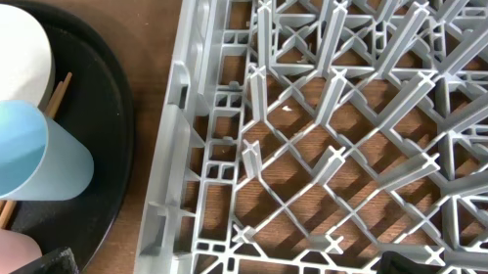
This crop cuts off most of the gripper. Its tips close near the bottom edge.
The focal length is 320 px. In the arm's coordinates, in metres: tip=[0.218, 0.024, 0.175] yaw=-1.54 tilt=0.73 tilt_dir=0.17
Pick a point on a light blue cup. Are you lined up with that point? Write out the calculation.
Light blue cup: at (22, 161)
Going straight down, the gripper lands at: (252, 254)
Error right in the picture: about -0.202 m
Error up in the picture: about 0.076 m
Picture right, in the arm's axes = (cos(yaw), sin(yaw)) = (cos(-1.54), sin(-1.54)) = (0.031, -1.000)
Picture up, in the arm's axes = (-sin(yaw), cos(yaw)) = (1.000, 0.031)
Move = error right * picture right + error up * picture up = -0.202 * (0.031, -1.000) + 0.076 * (1.000, 0.031) = (0.070, 0.204) m
New position = tip + move = (0.218, 0.024) + (0.070, 0.204) = (0.288, 0.228) m
Distance to move = sqrt(0.070^2 + 0.204^2) = 0.216 m
Lined up (within 0.02 m)? 0.216 >= 0.02, so no
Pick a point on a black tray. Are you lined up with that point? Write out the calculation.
Black tray: at (69, 223)
Going straight down, the gripper lands at: (252, 254)
Error right in the picture: about -0.172 m
Error up in the picture: about 0.025 m
Picture right, in the arm's axes = (cos(yaw), sin(yaw)) = (cos(-1.54), sin(-1.54)) = (0.031, -1.000)
Picture up, in the arm's axes = (-sin(yaw), cos(yaw)) = (1.000, 0.031)
Move = error right * picture right + error up * picture up = -0.172 * (0.031, -1.000) + 0.025 * (1.000, 0.031) = (0.020, 0.173) m
New position = tip + move = (0.218, 0.024) + (0.020, 0.173) = (0.238, 0.197) m
Distance to move = sqrt(0.020^2 + 0.173^2) = 0.174 m
Lined up (within 0.02 m)? 0.174 >= 0.02, so no
